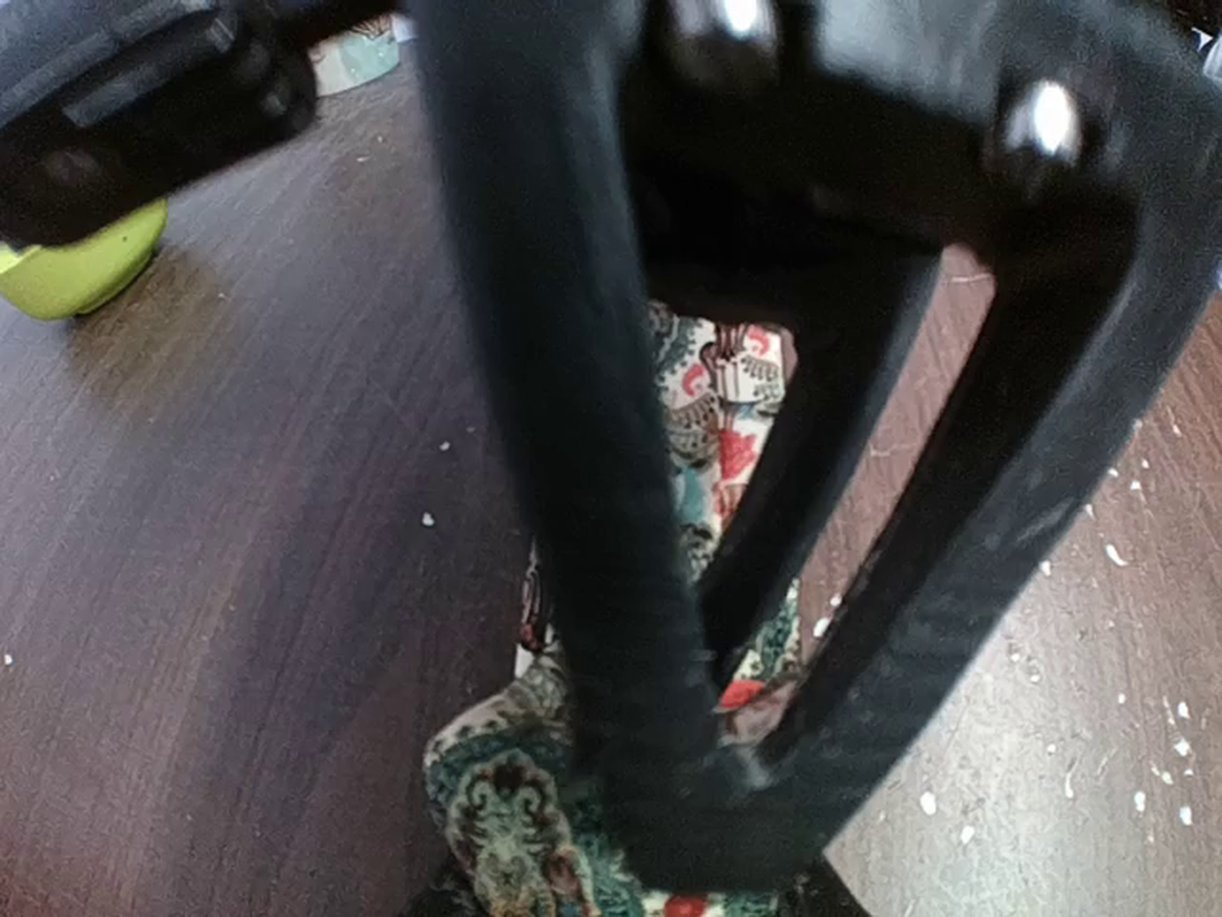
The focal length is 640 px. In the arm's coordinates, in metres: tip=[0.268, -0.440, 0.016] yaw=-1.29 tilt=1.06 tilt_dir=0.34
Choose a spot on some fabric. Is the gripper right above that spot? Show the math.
Fabric: pixel (520, 820)
Where the gripper would land: (634, 811)
Gap right in the picture ≈ -0.010 m
Gap up in the picture ≈ -0.005 m
Picture right, in the arm's axes = (cos(yaw), sin(yaw)) = (cos(-1.29), sin(-1.29)) = (0.277, -0.961)
Picture up, in the arm's axes = (-sin(yaw), cos(yaw)) = (0.961, 0.277)
Move = gap right * picture right + gap up * picture up = -0.010 * (0.277, -0.961) + (-0.005) * (0.961, 0.277) = (-0.008, 0.008) m
Target = tip + move = (0.268, -0.440) + (-0.008, 0.008) = (0.260, -0.432) m
Length of the move = sqrt((-0.008)^2 + 0.008^2) = 0.011 m
Lined up (within 0.02 m)? 0.011 < 0.02, so yes
